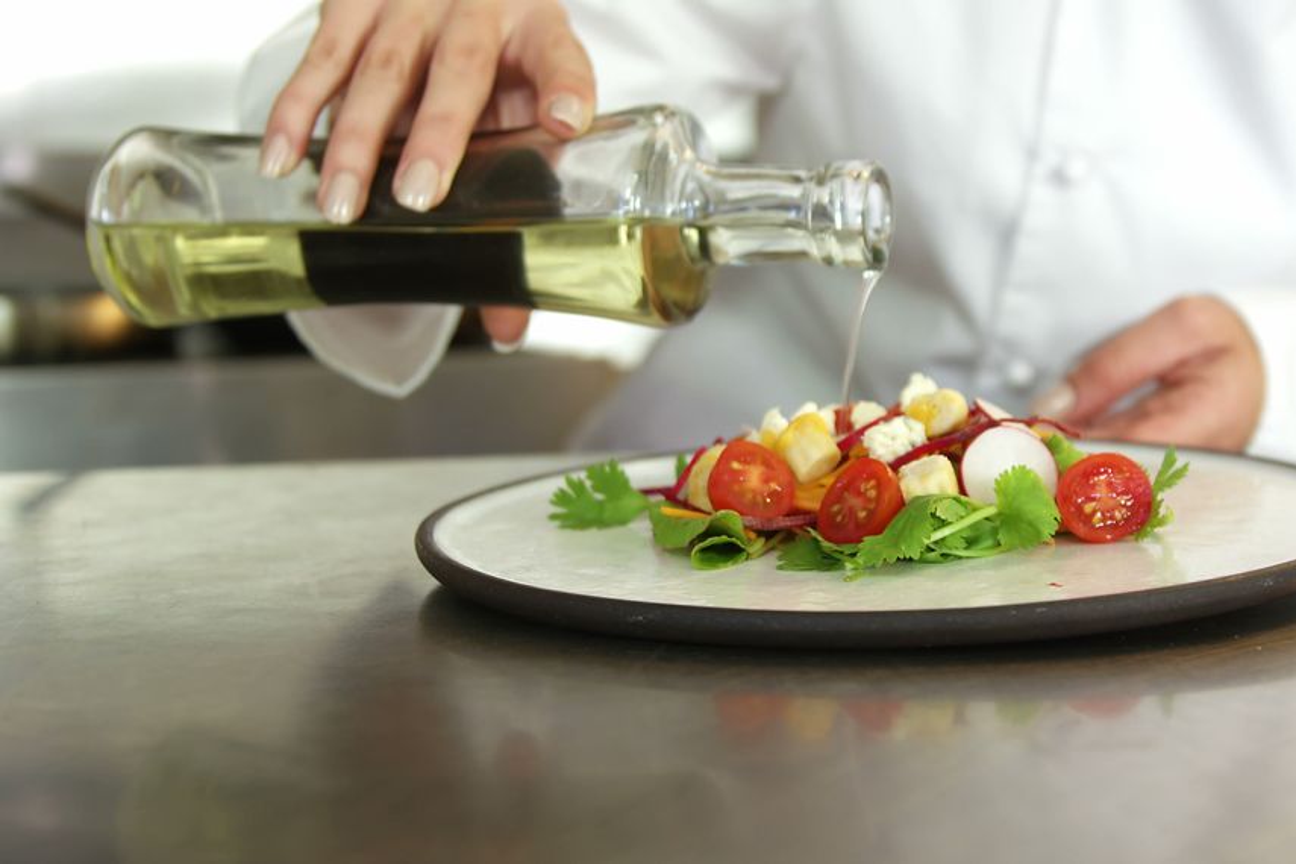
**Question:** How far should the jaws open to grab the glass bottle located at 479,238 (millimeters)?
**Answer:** approx. 52 millimeters

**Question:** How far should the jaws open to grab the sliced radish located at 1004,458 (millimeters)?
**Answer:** approx. 25 millimeters

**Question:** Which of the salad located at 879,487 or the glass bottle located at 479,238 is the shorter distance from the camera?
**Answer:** the salad

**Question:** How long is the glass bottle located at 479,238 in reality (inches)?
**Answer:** approx. 10.1 inches

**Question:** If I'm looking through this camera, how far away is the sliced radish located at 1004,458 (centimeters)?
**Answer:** approx. 64.6 centimeters

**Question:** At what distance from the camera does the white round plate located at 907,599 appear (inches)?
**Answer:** approx. 22.9 inches

